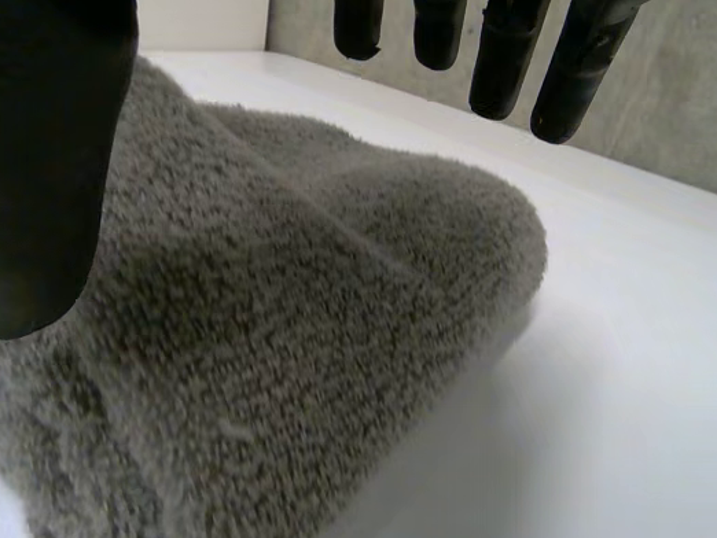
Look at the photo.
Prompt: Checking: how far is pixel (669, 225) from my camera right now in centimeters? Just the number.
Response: 46

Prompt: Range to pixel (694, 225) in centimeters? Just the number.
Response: 47

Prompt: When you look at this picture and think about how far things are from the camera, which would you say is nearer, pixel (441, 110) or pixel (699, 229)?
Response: pixel (699, 229)

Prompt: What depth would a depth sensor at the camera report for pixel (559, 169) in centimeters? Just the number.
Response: 55

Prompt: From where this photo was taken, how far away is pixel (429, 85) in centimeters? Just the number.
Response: 73

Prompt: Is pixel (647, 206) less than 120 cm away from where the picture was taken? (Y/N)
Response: Y

